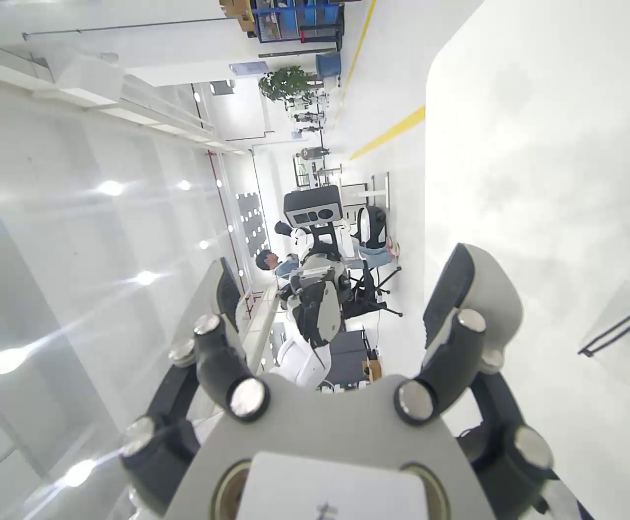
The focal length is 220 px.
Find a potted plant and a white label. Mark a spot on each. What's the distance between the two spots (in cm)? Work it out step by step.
Potted plant: pixel (289, 81), depth ~ 482.5 cm
White label: pixel (283, 488), depth ~ 4.7 cm
Gap across the image ~ 373.4 cm
Depth gap = 482.5 - 4.7 = 477.8 cm
Straight-line distance = sqrt(gap across the image**2 + depth gap**2) = sqrt(373.4**2 + 477.8**2) = 606.4 cm
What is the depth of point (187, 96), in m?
5.909
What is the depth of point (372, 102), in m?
3.002
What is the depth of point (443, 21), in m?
1.424
